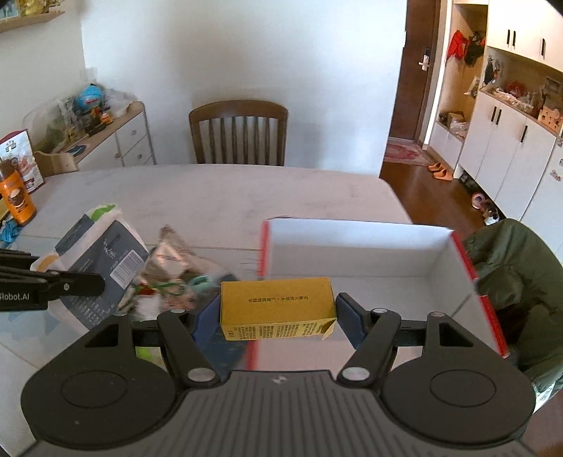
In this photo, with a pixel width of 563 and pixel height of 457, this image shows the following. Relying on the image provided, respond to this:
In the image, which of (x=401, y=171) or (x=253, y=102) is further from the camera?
(x=401, y=171)

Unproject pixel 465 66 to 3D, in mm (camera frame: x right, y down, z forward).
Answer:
(2005, -1818, 1863)

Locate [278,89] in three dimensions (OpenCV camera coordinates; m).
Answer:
(-0.004, -0.688, 1.120)

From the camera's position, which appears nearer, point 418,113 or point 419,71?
point 419,71

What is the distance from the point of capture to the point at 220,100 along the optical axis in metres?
1.15

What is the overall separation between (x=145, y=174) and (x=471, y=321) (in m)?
0.77

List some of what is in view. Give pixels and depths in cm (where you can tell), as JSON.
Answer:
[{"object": "packet", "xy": [102, 246], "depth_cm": 18.8}, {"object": "wooden chair", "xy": [239, 134], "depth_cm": 119.0}, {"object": "small yellow carton", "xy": [278, 309], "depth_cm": 13.8}, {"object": "silver foil bag", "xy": [172, 253], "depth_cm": 37.3}, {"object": "shoebox", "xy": [352, 246], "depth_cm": 36.6}, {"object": "green jacket", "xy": [510, 274]}]

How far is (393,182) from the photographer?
2.09 metres

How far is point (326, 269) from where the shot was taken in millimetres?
395

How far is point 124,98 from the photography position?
107.3 cm

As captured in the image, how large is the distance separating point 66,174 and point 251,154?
854 mm

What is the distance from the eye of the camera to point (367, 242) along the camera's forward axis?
36.0 cm

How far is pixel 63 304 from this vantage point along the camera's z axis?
0.494 feet

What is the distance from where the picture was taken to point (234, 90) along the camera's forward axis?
1119 millimetres

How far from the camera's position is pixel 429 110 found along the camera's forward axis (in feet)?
7.88

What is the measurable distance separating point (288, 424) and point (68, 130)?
132.9cm

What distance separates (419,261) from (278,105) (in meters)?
0.94

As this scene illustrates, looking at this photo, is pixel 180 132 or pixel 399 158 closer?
pixel 180 132
